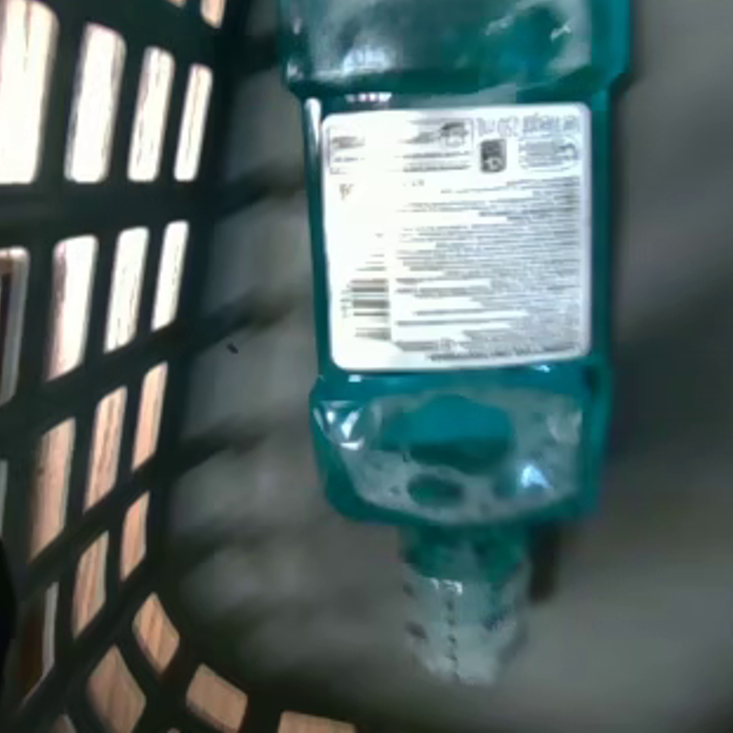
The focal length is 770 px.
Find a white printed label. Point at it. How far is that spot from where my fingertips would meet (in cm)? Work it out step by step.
Where the fingertips would meet: pixel (363, 581), depth ≈ 9.5 cm
White printed label: pixel (456, 182), depth ≈ 18.6 cm
Ahead = object depth − fingertip depth = 18.6 − 9.5 = 9.1 cm
Right of the fingertips ≈ 2.2 cm
Down from the fingertips ≈ -6.5 cm
Distance = √(ahead² + right² + down²) = √(9.1² + 2.2² + (-6.5)²) = 11.4 cm
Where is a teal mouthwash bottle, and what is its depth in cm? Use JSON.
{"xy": [451, 15], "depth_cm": 17.8}
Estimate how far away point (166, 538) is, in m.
0.214
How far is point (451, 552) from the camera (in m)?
0.205
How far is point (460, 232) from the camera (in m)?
0.188
